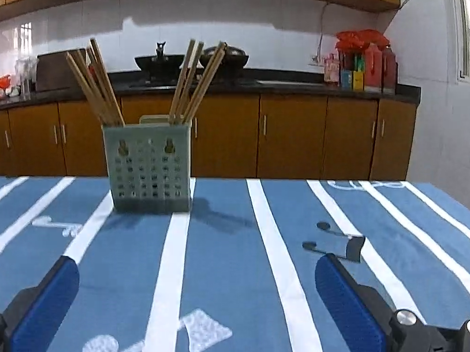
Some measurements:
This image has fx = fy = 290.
Operator: Width across the perforated holder at <148, 156>, please.
Robot: 12.5 cm
Operator: The smooth bamboo chopstick at <187, 59> is how far from the perforated holder at <148, 156>?
Robot: 15.4 cm
